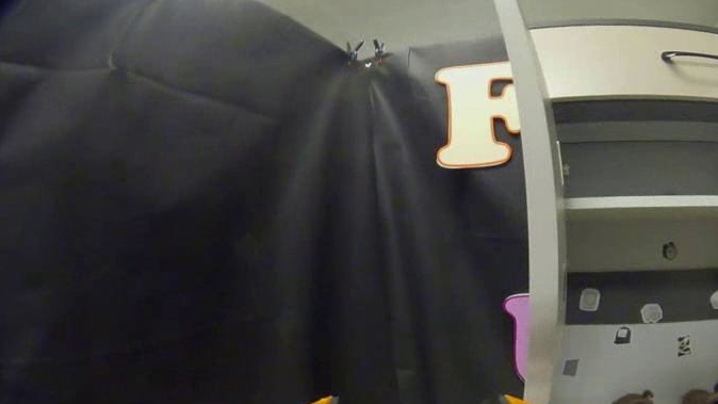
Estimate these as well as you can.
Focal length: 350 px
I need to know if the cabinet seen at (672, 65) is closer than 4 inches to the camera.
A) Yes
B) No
B)
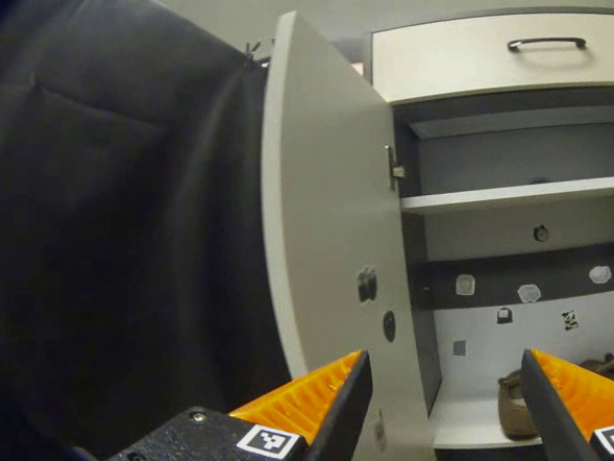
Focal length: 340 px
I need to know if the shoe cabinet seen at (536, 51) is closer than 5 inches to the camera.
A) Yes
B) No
B)
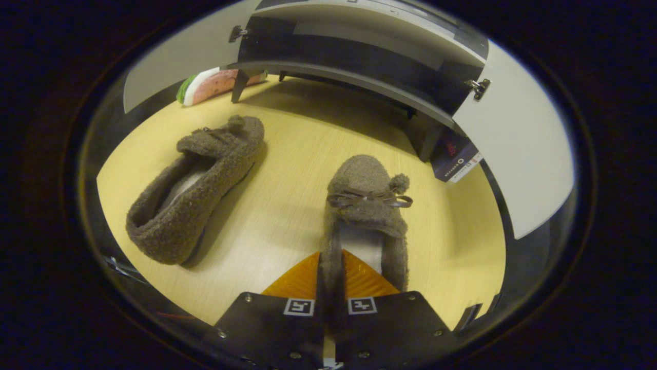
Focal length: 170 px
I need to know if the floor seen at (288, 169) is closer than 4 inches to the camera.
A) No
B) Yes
A)
